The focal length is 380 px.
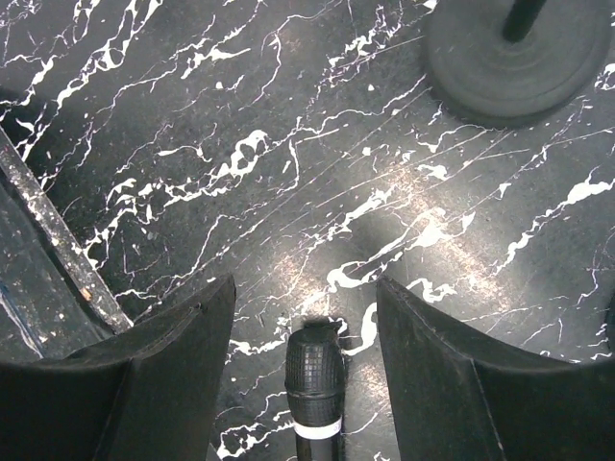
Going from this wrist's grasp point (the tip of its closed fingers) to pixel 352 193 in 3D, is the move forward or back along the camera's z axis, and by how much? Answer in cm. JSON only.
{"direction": "forward", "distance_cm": 14.6}

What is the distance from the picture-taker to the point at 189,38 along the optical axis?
1.051ft

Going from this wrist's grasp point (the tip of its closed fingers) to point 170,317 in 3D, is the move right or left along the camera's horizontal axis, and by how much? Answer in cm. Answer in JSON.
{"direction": "left", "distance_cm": 3.5}

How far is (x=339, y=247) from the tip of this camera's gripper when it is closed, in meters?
0.15

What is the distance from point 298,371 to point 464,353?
208 mm

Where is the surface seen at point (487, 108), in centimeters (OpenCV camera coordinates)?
(13.1, -9.2, 27.3)

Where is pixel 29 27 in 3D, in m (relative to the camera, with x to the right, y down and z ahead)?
(-0.265, -0.197, 0.354)

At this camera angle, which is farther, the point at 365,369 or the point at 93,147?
the point at 93,147

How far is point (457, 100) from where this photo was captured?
10.91 inches

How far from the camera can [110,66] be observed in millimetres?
337

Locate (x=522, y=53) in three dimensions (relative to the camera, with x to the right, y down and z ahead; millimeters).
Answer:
(153, -129, 265)

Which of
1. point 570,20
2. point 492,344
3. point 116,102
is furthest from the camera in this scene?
point 116,102

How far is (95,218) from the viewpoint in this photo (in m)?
0.34

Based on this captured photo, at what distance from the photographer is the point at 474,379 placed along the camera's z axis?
63mm

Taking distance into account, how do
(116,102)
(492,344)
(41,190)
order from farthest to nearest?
1. (41,190)
2. (116,102)
3. (492,344)

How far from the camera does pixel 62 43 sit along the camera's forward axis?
1.138ft

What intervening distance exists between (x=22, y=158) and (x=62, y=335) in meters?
0.17

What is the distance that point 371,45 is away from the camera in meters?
0.29

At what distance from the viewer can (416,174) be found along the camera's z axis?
0.934 ft

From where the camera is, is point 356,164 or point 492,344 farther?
point 356,164

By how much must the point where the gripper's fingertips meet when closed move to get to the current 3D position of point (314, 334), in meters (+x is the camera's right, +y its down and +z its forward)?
(0.006, 0.054, 0.129)

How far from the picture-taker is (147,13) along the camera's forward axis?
0.33 metres

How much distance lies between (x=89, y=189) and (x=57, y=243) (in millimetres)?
68

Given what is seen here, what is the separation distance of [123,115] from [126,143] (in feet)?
0.08

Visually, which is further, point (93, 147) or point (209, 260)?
point (93, 147)

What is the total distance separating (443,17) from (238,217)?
22.0 cm

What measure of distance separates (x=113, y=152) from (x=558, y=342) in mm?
393
